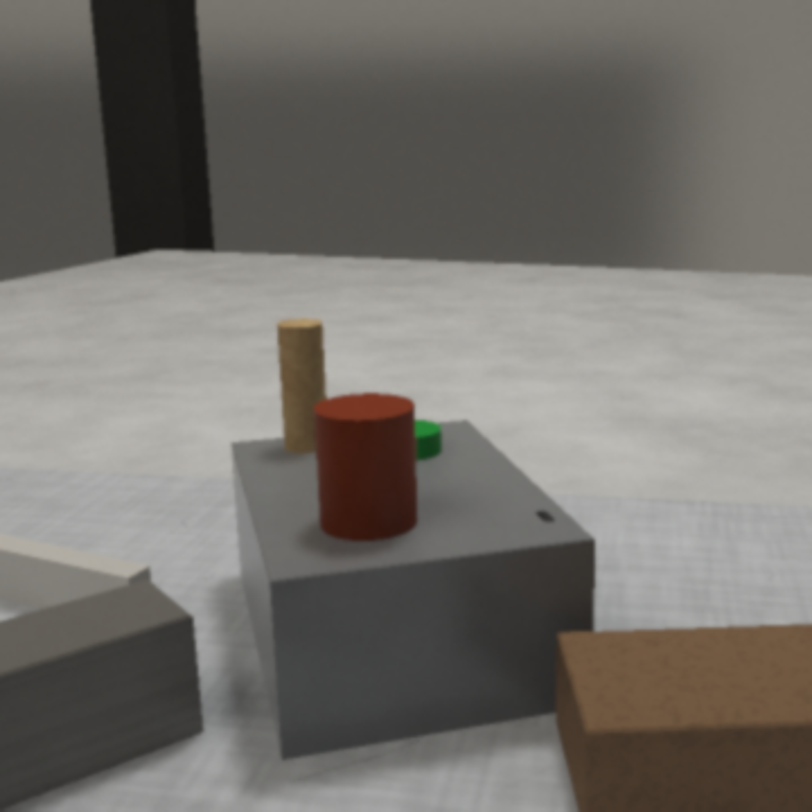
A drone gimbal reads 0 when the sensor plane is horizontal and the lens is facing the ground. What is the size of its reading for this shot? 74°
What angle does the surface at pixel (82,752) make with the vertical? 0°
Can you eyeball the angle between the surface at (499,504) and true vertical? 90°
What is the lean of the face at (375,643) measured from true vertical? 0°
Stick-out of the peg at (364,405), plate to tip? 4 centimetres
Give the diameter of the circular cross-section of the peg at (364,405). 3 centimetres
